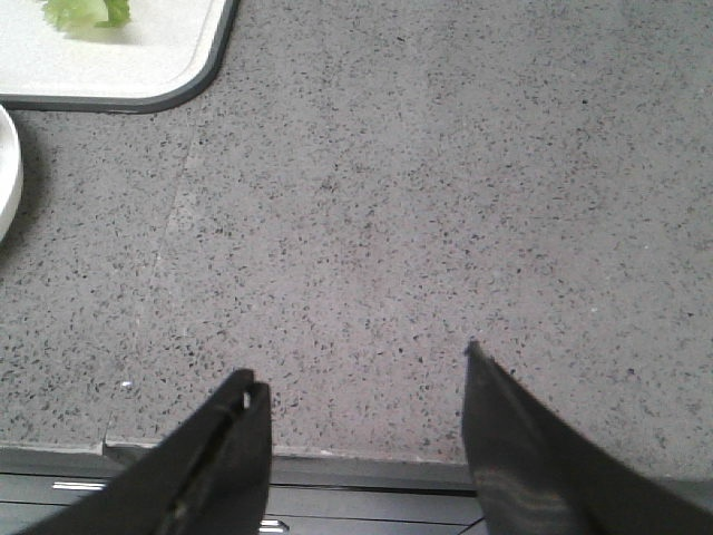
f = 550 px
### please estimate depth for the spot at (319, 91)
Report lengths in cm.
34.7

### Depth reading at the spot at (208, 308) (cm)?
27.0

### i need the depth for the spot at (126, 28)
Report lengths in cm.
37.3

### Need the camera-distance difference: the spot at (655, 166) minus the spot at (18, 358). Report lengths in cm.
5.1

